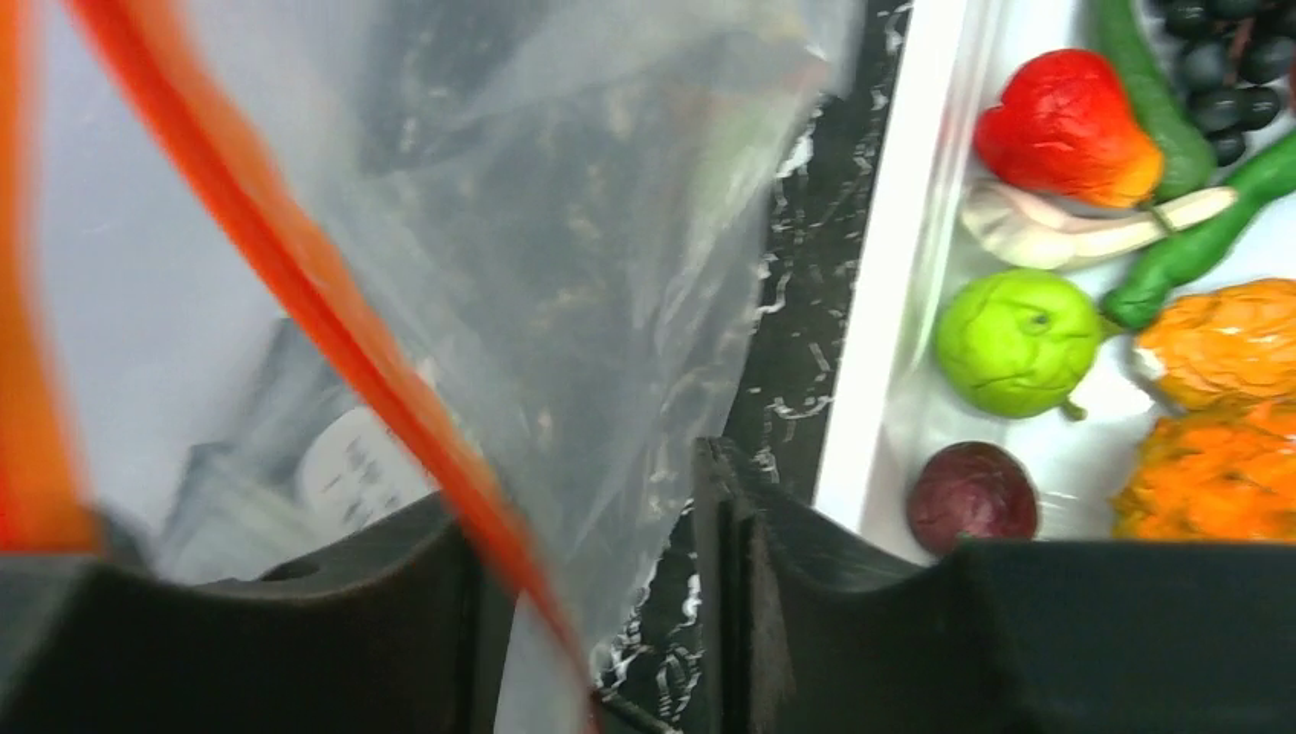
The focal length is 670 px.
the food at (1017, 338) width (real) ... 6.0 centimetres.
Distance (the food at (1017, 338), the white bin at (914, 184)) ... 9.6 centimetres.
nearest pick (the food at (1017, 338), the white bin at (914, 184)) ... The white bin.
